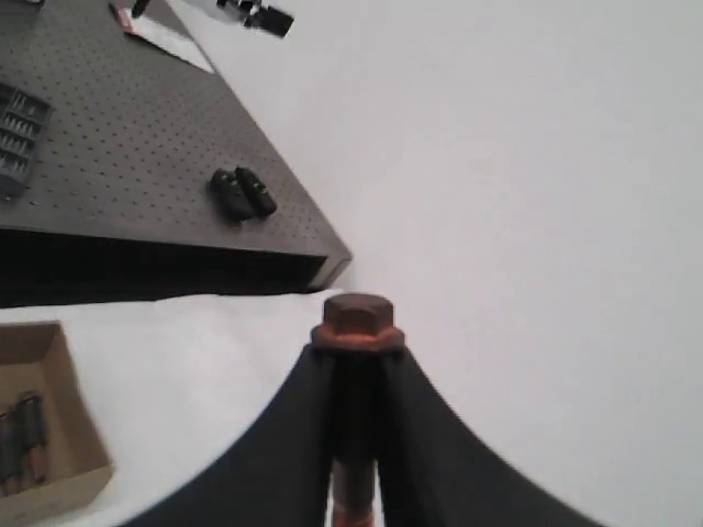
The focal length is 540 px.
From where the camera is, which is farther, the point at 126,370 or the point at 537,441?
the point at 537,441

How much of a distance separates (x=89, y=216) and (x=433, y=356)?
498mm

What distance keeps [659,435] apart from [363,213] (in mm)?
516

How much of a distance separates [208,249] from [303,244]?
19.1cm

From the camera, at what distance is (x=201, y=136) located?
90.9 centimetres

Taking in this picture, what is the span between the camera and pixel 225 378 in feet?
2.036

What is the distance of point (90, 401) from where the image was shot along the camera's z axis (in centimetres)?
50.2

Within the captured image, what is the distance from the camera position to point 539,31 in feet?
2.376

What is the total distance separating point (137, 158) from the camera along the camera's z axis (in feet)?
2.431

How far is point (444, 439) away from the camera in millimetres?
79

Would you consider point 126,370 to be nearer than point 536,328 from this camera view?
Yes

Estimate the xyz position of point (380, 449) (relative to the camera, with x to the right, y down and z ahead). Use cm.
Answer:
(0.6, 4.4, 11.4)

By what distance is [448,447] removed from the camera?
0.252ft

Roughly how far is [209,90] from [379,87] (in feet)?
1.251

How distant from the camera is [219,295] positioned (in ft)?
2.411

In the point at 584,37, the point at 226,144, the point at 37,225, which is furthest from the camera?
the point at 226,144

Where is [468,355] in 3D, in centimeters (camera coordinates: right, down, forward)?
(16.4, 16.2, 76.5)

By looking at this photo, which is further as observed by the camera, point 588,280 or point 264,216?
point 264,216

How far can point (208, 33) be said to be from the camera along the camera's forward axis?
1.242m

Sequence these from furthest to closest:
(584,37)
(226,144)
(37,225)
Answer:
(226,144) > (584,37) > (37,225)

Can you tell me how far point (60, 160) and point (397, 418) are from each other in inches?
25.89

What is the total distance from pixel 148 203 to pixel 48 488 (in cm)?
39.0

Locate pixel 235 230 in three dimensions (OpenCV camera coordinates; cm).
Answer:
(-16.4, -1.4, 76.1)
